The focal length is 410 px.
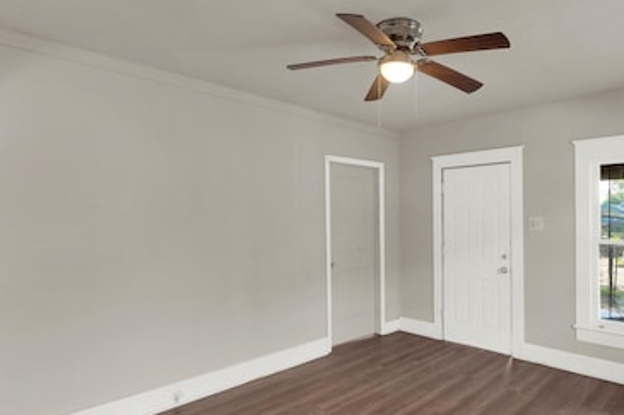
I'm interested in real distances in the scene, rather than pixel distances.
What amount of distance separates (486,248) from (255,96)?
9.06ft

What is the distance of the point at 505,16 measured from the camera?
6.93ft

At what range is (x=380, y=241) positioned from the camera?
484cm

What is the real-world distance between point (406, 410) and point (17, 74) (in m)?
3.32

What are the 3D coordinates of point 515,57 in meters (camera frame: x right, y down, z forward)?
(1.41, -1.02, 2.64)

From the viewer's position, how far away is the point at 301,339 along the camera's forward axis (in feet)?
13.3

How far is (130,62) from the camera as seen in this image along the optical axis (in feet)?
10.3

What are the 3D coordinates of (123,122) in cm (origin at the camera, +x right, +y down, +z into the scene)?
(-126, -59, 313)

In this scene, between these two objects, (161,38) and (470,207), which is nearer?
(161,38)

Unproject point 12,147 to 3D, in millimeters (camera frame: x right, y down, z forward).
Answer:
(-1709, -342, 2743)

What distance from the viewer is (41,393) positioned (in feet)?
9.06

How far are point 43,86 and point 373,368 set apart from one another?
3.30 m

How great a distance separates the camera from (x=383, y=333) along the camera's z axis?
4816 mm

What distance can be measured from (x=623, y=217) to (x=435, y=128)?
7.11 ft

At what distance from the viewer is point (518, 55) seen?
2.61 m

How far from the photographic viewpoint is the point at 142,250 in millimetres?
3174

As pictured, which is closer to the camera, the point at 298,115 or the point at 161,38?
the point at 161,38

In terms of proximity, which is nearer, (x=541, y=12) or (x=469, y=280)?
(x=541, y=12)

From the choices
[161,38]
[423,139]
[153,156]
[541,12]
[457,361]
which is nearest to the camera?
[541,12]

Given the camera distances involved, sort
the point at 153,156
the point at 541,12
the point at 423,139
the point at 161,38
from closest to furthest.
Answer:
the point at 541,12 → the point at 161,38 → the point at 153,156 → the point at 423,139

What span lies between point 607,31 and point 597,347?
263 cm

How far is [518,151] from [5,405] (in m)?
4.34

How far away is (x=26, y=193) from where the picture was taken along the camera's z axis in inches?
109
